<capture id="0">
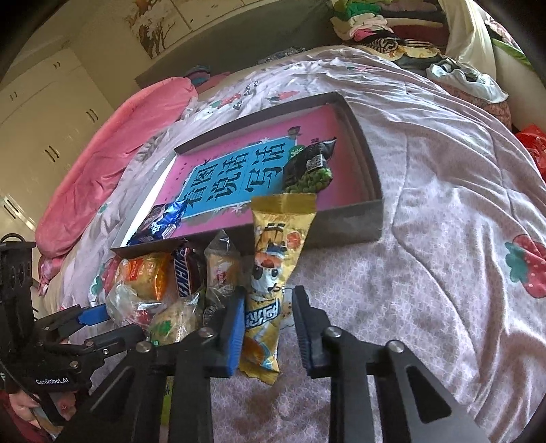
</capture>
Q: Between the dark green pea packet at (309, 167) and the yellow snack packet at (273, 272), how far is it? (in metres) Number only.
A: 0.089
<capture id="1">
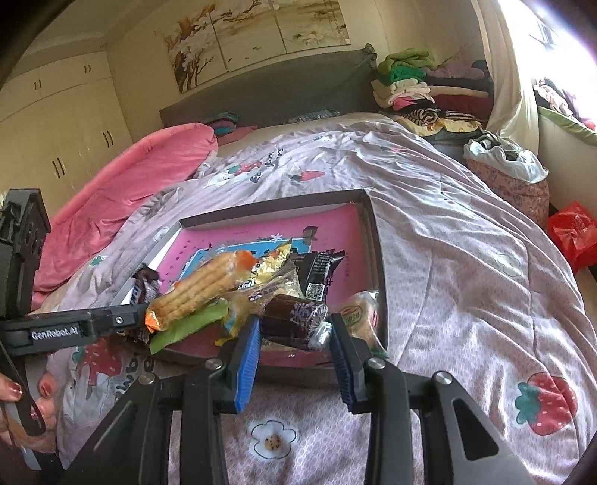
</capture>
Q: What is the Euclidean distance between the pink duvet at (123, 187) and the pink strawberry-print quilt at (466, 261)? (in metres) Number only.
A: 0.919
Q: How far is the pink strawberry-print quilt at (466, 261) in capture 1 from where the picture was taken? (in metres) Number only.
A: 0.172
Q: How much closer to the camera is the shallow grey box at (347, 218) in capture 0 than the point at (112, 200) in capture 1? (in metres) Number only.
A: 0.442
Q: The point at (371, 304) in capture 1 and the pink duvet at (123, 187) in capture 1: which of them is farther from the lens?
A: pink duvet at (123, 187) in capture 1
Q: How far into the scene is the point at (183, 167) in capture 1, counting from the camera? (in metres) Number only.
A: 0.786
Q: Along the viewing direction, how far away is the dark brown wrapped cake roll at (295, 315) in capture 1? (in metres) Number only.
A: 0.111
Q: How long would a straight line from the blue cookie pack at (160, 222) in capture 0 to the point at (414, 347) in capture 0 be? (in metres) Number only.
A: 0.244
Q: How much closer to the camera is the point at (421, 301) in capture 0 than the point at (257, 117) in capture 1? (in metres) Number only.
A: 1.684
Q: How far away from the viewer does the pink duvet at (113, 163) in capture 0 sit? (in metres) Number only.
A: 0.557
